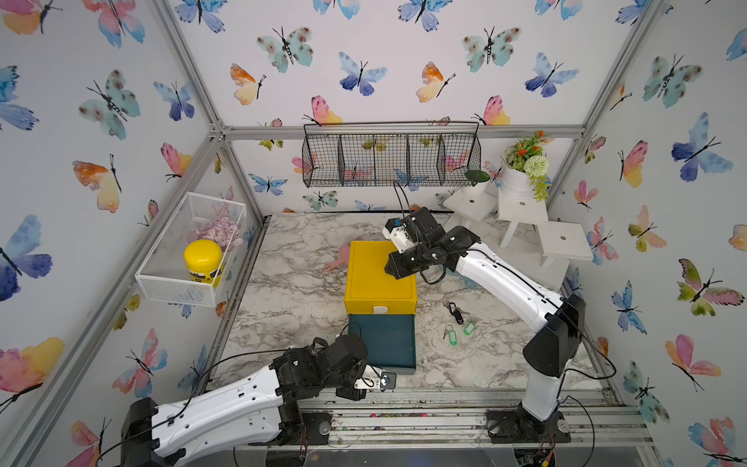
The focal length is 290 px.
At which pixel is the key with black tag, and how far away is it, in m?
(458, 313), 0.959 m
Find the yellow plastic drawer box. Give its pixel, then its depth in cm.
(373, 290), 76.3 cm
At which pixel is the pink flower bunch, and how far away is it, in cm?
(224, 231), 70.4 cm
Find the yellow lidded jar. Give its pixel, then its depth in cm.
(204, 258), 64.2 cm
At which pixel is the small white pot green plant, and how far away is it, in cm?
(476, 179), 103.6 cm
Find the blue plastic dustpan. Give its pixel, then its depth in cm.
(472, 286), 100.7 cm
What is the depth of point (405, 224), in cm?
64.2
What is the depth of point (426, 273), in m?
1.06
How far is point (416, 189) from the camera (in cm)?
119.9
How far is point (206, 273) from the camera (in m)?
0.66
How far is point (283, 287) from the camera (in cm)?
103.1
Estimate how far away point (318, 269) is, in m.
1.07
